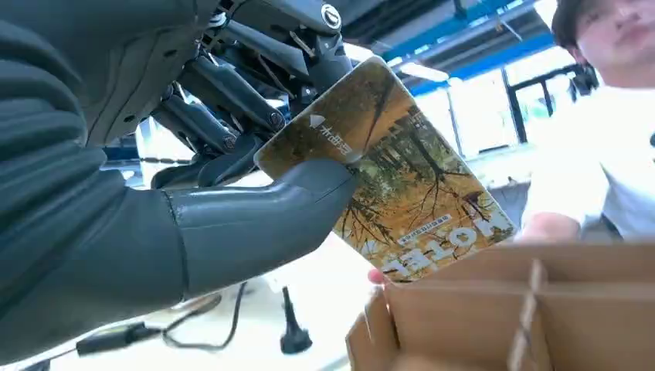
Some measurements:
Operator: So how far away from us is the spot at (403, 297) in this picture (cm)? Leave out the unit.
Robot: 22.4
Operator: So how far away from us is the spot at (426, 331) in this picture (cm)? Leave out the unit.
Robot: 21.8
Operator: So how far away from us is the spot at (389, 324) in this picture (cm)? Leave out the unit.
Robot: 23.3
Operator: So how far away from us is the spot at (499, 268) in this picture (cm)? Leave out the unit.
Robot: 20.2
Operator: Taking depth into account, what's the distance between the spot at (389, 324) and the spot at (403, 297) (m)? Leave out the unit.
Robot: 0.025
